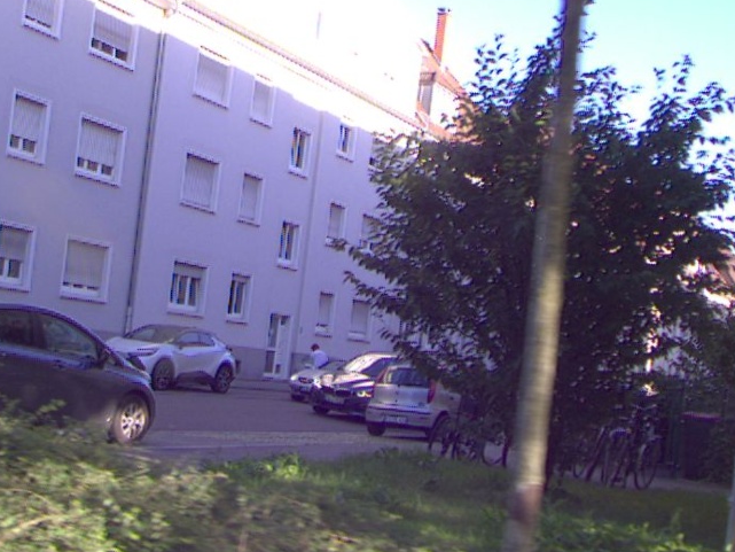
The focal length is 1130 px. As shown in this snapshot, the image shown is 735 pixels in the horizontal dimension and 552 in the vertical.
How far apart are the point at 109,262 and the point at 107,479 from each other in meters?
27.0

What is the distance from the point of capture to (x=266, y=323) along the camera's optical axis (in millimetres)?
37502

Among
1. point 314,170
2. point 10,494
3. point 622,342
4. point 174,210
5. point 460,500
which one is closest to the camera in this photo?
point 10,494

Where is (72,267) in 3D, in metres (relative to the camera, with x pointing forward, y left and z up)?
(29.74, 7.84, 0.19)

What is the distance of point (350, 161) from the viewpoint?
136 ft

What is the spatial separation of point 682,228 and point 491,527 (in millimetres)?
4463

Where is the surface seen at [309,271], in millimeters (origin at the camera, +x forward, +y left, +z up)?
(39504, 2107, 133)

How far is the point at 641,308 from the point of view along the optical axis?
1177 cm

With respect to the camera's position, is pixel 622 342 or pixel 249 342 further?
pixel 249 342

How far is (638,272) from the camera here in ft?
38.6

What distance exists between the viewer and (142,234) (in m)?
31.7

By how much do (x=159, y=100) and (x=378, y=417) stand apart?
1351 centimetres

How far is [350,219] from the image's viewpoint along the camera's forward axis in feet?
137

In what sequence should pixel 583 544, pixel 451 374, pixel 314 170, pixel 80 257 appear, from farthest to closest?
pixel 314 170 > pixel 80 257 > pixel 451 374 > pixel 583 544

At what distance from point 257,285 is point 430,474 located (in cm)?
2440

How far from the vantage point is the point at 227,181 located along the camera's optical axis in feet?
115

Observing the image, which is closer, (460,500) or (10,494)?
(10,494)

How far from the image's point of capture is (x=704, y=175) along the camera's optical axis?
12.5 m

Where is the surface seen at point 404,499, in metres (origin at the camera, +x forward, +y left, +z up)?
(10.44, -0.33, -2.00)

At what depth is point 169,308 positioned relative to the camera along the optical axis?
32.8 metres

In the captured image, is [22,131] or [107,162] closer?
[22,131]

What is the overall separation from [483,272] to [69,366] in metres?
4.72

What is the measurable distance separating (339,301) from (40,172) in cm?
1554
